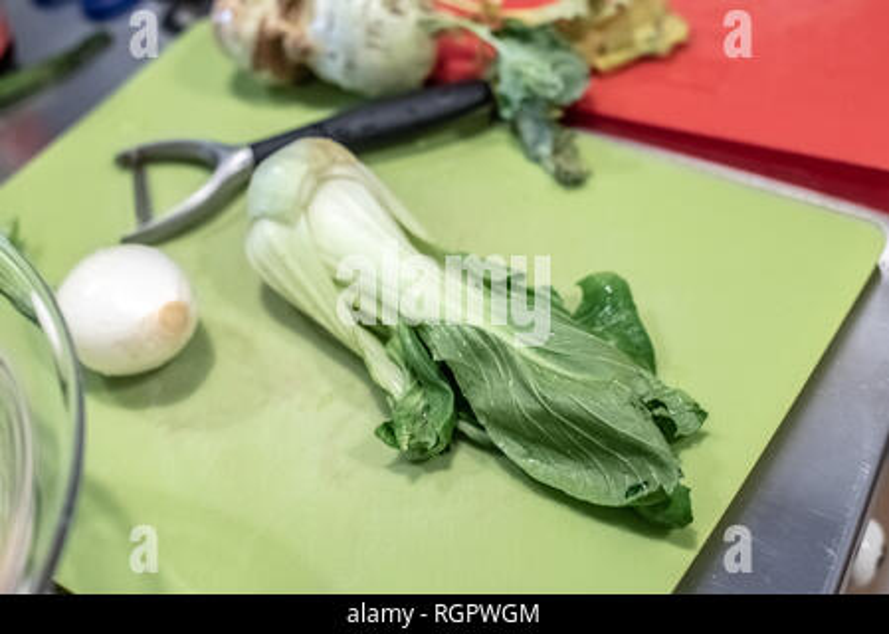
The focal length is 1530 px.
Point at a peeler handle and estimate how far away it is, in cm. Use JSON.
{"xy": [387, 117], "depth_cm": 74.7}
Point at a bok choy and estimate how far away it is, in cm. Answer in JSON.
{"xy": [474, 337], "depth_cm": 62.9}
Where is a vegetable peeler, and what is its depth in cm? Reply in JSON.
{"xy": [254, 153], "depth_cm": 73.4}
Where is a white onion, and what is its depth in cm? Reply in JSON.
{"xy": [127, 310], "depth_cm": 65.0}
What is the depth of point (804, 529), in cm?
61.4
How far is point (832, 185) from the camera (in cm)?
71.9
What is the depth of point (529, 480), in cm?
62.5
